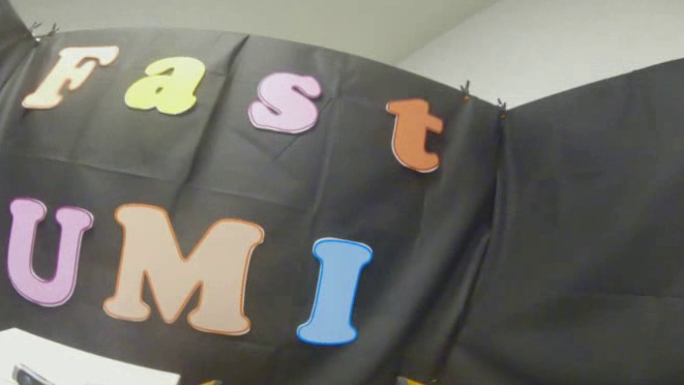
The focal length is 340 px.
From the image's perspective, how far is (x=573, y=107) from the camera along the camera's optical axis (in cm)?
79.0

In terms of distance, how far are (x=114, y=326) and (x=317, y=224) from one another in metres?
0.584

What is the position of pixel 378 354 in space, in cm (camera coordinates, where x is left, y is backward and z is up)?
(-10.2, -75.1, -46.1)

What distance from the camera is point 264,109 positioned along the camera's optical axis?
0.867m

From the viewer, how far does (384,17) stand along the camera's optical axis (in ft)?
6.504

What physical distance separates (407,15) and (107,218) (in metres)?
2.172

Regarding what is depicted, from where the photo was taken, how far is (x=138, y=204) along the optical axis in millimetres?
700

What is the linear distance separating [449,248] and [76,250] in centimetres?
97.2

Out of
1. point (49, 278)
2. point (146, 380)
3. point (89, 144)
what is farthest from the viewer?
point (89, 144)

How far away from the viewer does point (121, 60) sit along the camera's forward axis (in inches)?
31.13

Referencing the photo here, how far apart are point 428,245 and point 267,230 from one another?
1.400 feet

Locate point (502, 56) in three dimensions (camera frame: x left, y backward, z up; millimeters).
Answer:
(-807, -1407, 803)

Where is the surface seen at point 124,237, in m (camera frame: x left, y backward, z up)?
(0.516, -0.665, -0.104)

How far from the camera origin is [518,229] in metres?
0.822

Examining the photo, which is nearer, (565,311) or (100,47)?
(565,311)

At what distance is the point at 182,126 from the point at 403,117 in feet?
2.034

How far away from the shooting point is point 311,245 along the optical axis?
788 mm

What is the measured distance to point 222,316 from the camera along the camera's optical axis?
681mm

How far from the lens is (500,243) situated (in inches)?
33.79

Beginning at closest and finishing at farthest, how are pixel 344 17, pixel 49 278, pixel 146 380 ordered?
pixel 146 380 → pixel 49 278 → pixel 344 17

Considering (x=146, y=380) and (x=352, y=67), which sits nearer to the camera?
(x=146, y=380)

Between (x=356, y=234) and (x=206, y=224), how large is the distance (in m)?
0.369

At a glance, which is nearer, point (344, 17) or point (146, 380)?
point (146, 380)
